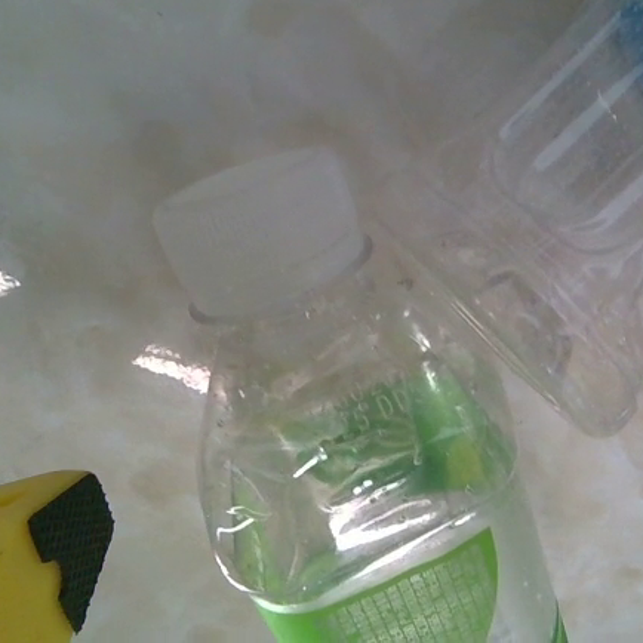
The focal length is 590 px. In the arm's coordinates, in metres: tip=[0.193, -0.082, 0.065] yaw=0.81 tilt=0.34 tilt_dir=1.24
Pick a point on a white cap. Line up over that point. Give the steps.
White cap: pixel (261, 231)
Going straight down, the gripper lands at: (325, 366)
Gap right in the picture ≈ -0.013 m
Gap up in the picture ≈ 0.034 m
Picture right, in the arm's axes = (cos(yaw), sin(yaw)) = (cos(0.81), sin(0.81)) = (0.689, 0.724)
Picture up, in the arm's axes = (-sin(yaw), cos(yaw)) = (-0.724, 0.689)
Move = gap right × picture right + gap up × picture up = -0.013 × (0.689, 0.724) + 0.034 × (-0.724, 0.689) = (-0.034, 0.014) m
New position = tip + move = (0.193, -0.082) + (-0.034, 0.014) = (0.159, -0.068) m
Distance to move = √((-0.034)² + 0.014²) = 0.037 m
Lined up before the move (within 0.02 m)? 0.037 ≥ 0.02, so no
